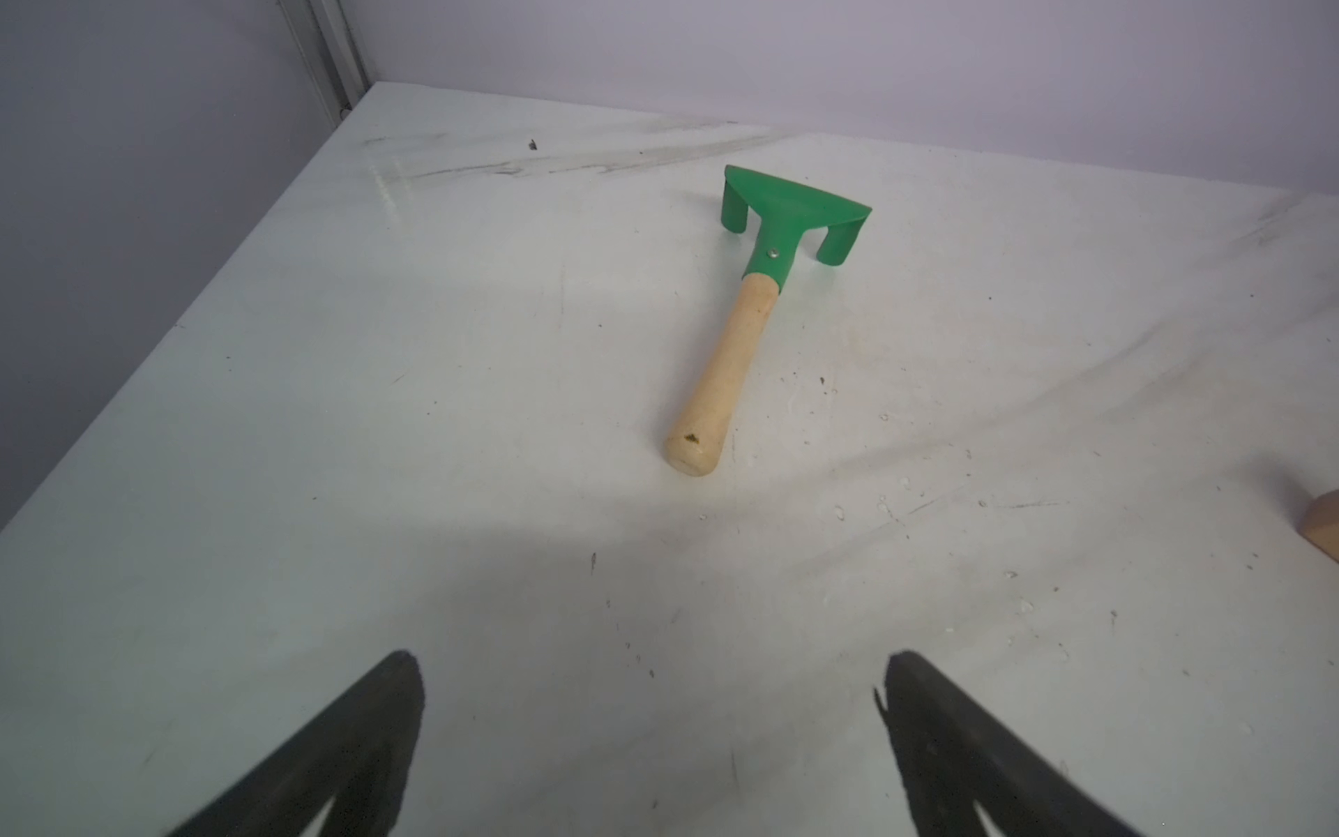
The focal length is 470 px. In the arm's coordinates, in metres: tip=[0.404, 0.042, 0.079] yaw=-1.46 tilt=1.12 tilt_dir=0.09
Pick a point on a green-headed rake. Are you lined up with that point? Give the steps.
Green-headed rake: at (730, 347)
Spot straight below the gripper: (648, 718)
Gap right in the picture ≈ 0.030 m
Gap up in the picture ≈ 0.120 m
Picture right, in the arm's axes = (cos(yaw), sin(yaw)) = (cos(-1.46), sin(-1.46)) = (0.111, -0.994)
Picture up, in the arm's axes = (-sin(yaw), cos(yaw)) = (0.994, 0.111)
Move = gap right · picture right + gap up · picture up = 0.030 · (0.111, -0.994) + 0.120 · (0.994, 0.111) = (0.123, -0.017) m
Goal = tip + move = (0.404, 0.042) + (0.123, -0.017) = (0.527, 0.025) m
Length of the move = √(0.123² + (-0.017)²) = 0.124 m
Lined up (within 0.02 m)? 0.124 ≥ 0.02, so no
